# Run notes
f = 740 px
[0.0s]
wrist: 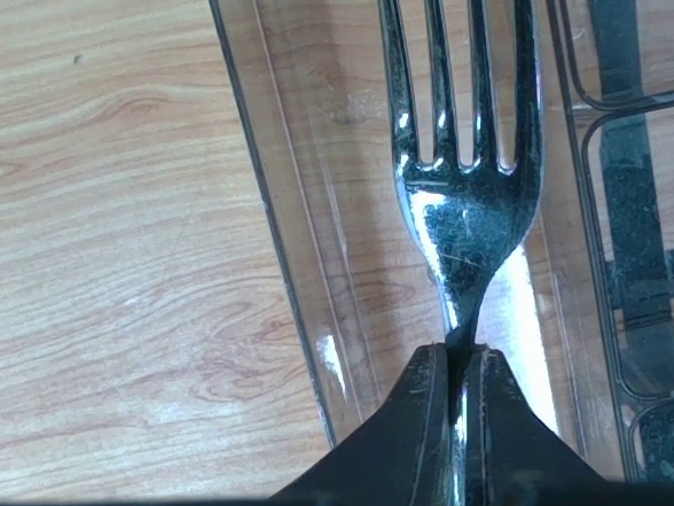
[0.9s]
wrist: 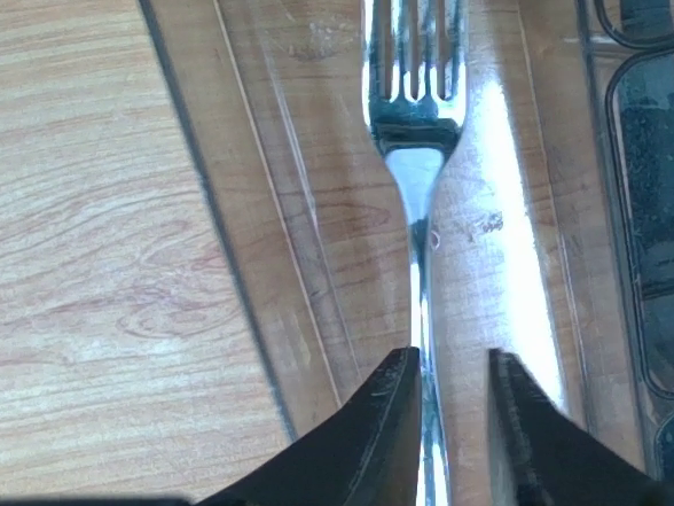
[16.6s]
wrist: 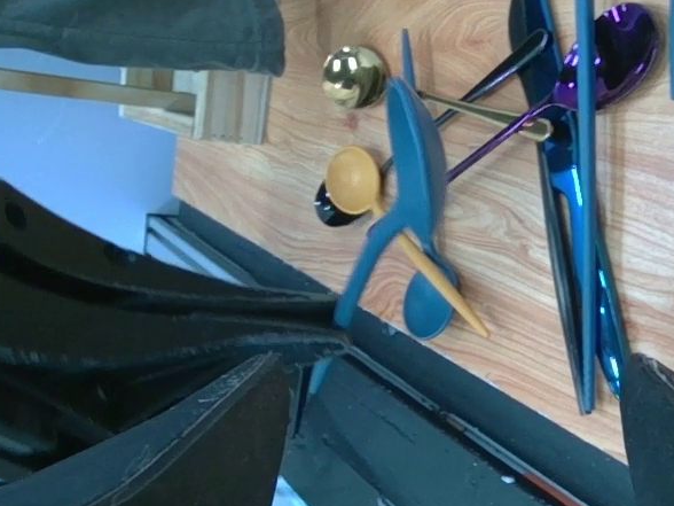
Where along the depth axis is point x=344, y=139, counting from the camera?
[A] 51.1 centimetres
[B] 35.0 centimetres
[A]

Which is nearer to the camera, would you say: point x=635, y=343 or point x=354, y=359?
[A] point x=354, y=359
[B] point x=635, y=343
[B]

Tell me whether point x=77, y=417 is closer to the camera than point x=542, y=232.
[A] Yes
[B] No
[A]

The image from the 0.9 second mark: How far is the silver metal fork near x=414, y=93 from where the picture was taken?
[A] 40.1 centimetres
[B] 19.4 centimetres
[B]

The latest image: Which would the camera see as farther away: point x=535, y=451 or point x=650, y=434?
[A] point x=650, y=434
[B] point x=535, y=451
[B]

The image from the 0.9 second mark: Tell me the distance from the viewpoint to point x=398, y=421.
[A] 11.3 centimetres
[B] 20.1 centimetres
[A]

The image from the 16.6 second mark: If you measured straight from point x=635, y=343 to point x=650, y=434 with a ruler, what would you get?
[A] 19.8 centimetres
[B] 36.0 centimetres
[A]

